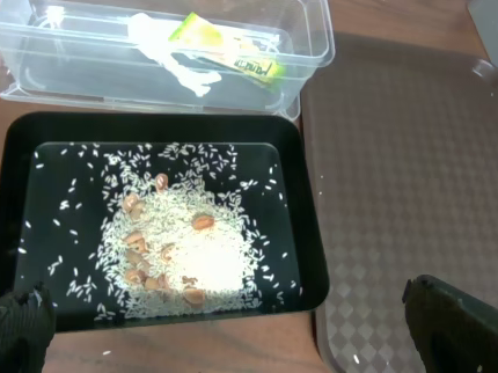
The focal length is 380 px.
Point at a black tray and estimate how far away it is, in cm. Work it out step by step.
Position in the image: (42, 131)
Edges: (152, 324), (155, 115)
Size in the image = √((155 - 152)² + (324 - 115)²) = 209 px
Actual size ≈ 19.3 cm
Distance = focal length × actual size / size in the image = 380 × 19.3 / 209 = 35.1 cm
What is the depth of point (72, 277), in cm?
31.7
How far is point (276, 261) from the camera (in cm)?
35.4
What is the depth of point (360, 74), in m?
0.48
